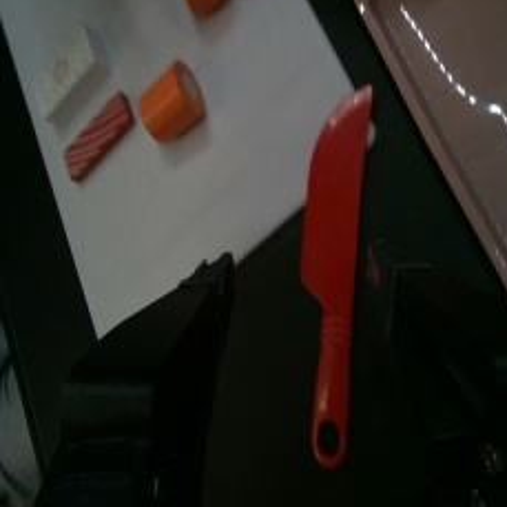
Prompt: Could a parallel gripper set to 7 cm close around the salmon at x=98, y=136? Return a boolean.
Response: True

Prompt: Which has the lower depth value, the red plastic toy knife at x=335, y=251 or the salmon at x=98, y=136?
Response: The red plastic toy knife

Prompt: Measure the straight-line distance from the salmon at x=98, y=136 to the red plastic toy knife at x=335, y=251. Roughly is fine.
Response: 9 in

